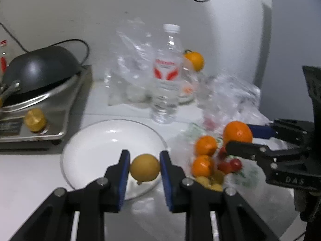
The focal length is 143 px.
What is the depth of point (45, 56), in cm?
29.9
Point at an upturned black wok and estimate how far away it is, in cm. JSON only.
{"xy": [39, 72], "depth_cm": 28.1}
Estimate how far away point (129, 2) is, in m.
0.429
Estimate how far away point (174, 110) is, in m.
0.331
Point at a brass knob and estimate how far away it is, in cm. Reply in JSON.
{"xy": [34, 119], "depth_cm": 18.5}
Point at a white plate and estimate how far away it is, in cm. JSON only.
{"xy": [98, 146], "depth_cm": 26.2}
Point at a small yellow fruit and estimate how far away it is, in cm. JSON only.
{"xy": [145, 167], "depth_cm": 10.3}
